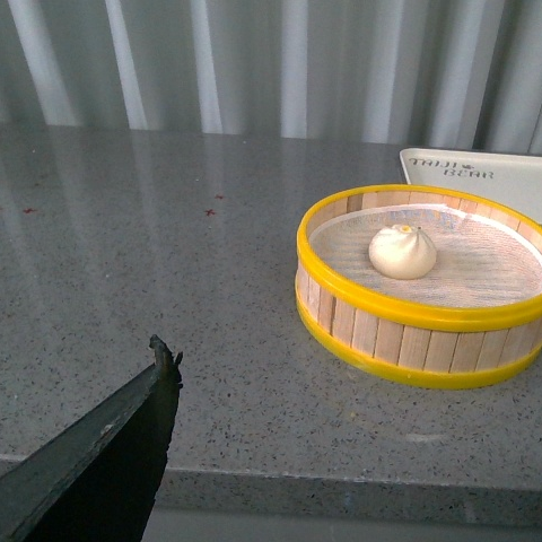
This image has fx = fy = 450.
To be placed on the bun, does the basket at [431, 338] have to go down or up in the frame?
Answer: up
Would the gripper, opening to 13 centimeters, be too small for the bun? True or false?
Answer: false
